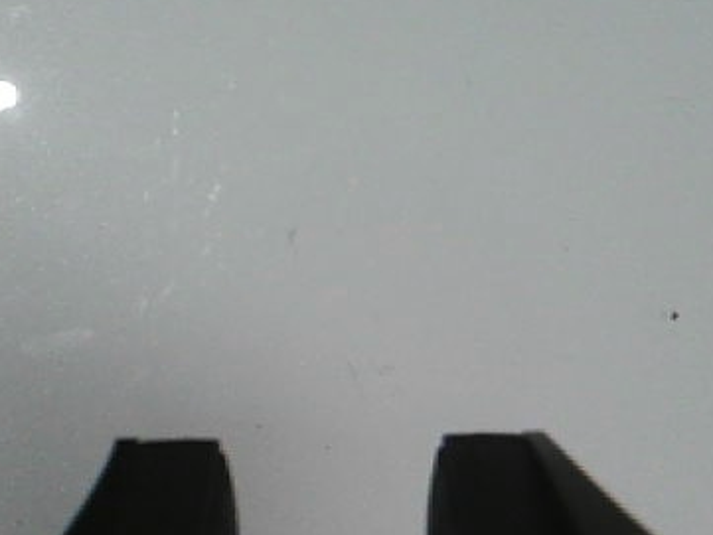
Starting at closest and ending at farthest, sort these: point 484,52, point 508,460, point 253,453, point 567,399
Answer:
1. point 508,460
2. point 253,453
3. point 567,399
4. point 484,52

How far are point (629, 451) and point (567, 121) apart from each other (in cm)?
13.7

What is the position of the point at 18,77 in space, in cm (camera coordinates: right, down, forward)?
(-13.2, -7.4, 37.5)

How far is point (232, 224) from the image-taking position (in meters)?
0.366

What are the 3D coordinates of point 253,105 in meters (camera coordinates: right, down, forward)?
(-0.041, -0.065, 0.388)

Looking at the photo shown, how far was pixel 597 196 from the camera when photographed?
398mm

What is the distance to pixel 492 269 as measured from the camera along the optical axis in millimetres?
378

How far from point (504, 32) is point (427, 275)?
122 mm

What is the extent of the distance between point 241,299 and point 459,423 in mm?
90

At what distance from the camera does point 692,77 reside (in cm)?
42.9

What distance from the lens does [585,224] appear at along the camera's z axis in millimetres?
392

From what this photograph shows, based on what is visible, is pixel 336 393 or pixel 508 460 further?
pixel 336 393

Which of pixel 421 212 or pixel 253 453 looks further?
pixel 421 212

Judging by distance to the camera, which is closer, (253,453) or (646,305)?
(253,453)

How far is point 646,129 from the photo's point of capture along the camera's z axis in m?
0.415

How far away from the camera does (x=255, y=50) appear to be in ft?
1.305

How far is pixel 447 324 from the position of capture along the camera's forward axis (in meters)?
0.366

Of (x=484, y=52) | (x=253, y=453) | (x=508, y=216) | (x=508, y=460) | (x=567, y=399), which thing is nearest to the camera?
(x=508, y=460)

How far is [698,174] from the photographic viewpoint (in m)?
0.410

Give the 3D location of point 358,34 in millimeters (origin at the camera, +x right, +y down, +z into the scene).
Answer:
(1, -98, 409)

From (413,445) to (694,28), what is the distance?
23.3 centimetres

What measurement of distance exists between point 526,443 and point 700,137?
345mm

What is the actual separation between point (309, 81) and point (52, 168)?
10.8cm
